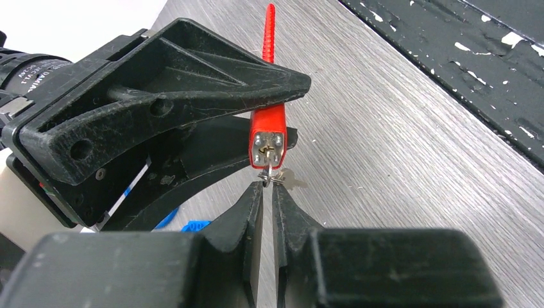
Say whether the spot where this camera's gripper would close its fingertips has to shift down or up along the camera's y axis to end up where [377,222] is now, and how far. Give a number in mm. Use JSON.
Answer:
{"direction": "down", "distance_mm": 48}

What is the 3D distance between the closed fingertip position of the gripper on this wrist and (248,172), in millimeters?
238

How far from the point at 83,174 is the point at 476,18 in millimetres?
316

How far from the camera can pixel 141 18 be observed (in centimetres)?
63.9

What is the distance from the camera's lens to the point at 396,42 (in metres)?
0.286

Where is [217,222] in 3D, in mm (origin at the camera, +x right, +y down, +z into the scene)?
(-18, 22, 91)

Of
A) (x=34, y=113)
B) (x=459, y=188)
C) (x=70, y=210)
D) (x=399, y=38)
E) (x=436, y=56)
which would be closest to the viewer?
(x=34, y=113)

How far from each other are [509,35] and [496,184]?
12.4 centimetres

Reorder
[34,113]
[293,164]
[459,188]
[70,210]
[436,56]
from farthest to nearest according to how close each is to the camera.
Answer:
[293,164] > [436,56] > [459,188] > [70,210] > [34,113]

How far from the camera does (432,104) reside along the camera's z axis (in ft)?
0.840

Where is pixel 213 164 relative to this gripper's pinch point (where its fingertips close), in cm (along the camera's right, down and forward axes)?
(-3.0, -1.3, 0.8)

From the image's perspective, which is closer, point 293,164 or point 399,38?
point 399,38

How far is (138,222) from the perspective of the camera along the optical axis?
5.47 inches

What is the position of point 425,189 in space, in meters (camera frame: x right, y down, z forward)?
(0.139, 0.032, 0.250)

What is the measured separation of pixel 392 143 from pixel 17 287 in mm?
286

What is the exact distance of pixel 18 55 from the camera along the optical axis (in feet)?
0.464

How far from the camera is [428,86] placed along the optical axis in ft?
0.855

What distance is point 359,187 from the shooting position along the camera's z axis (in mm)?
287

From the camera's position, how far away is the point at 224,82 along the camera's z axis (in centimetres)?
14.0

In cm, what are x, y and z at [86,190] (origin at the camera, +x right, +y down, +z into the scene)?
(-8.0, 1.5, 11.9)

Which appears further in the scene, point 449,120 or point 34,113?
point 449,120

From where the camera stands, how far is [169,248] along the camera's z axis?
0.033 m

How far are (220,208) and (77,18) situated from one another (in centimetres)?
53.0

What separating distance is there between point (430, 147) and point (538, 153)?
7.2 cm

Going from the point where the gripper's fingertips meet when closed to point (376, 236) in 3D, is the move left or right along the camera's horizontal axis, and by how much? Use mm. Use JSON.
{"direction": "right", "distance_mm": 16}

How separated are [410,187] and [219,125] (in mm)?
188

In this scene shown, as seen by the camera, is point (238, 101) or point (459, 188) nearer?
point (238, 101)
